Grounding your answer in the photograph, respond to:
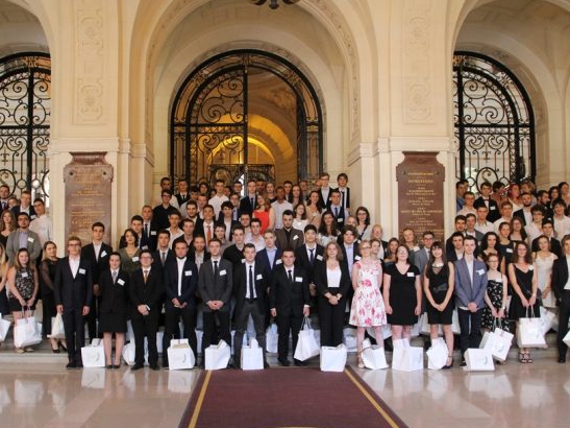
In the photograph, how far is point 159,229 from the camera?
888 centimetres

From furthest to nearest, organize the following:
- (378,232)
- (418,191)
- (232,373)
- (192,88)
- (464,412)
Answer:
(192,88) → (418,191) → (378,232) → (232,373) → (464,412)

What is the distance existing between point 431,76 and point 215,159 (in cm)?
597

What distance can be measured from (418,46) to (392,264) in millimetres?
4018

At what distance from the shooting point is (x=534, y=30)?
13.4m

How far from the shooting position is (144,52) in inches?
397

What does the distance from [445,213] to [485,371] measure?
317 centimetres

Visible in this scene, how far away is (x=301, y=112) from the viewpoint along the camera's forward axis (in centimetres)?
1381

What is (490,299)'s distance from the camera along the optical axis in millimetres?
7410

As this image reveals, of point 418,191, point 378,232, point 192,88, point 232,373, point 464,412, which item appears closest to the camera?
point 464,412

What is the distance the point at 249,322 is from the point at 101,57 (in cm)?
464

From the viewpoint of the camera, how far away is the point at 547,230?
8.11m

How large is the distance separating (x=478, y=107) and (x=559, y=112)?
1641 mm

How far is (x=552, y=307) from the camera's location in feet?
26.2

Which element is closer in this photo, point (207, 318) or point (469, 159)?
point (207, 318)

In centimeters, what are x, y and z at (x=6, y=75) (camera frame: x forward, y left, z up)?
(1382, 612, 303)

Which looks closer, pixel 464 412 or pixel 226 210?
pixel 464 412

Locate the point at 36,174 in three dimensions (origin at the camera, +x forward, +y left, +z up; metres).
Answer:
(13.61, 5.37, 0.85)

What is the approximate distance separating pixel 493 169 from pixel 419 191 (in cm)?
501

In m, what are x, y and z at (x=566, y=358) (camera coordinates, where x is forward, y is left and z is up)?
(7.63, -3.39, -1.74)

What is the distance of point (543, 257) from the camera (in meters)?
7.92

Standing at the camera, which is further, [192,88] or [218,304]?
[192,88]

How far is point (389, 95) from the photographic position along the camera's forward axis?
9761 millimetres
